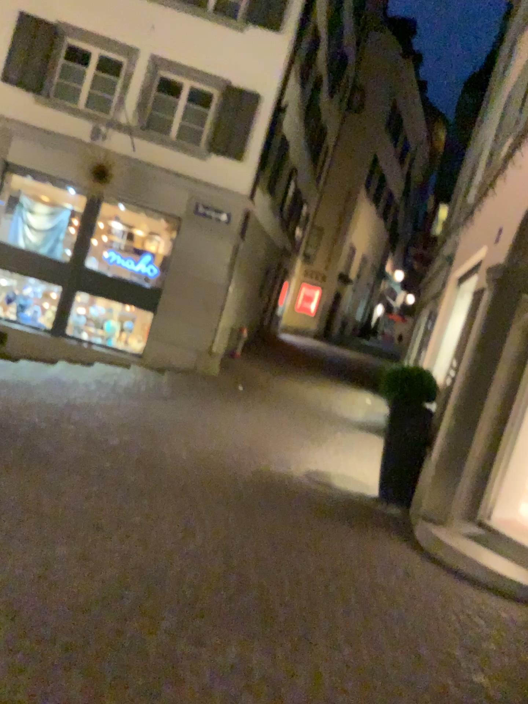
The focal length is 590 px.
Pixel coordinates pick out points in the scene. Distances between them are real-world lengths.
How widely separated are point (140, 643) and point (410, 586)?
208 cm

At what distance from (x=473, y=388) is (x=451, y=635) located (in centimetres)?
231

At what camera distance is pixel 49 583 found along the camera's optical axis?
8.72 ft

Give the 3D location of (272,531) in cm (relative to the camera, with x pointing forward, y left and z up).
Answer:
(422, -7, -133)

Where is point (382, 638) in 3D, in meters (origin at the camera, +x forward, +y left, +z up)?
(2.91, -0.59, -1.45)

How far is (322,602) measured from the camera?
10.5ft

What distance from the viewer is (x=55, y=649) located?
2.15 metres

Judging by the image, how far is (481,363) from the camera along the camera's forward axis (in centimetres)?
491

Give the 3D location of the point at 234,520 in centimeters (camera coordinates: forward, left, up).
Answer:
(426, 21, -127)

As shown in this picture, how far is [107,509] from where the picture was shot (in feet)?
12.6

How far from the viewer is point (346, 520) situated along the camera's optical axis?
4957mm

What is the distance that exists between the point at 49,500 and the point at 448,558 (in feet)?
9.64

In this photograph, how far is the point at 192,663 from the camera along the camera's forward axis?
2.30 metres

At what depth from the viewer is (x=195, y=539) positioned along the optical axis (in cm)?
369

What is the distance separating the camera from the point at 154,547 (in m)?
3.39
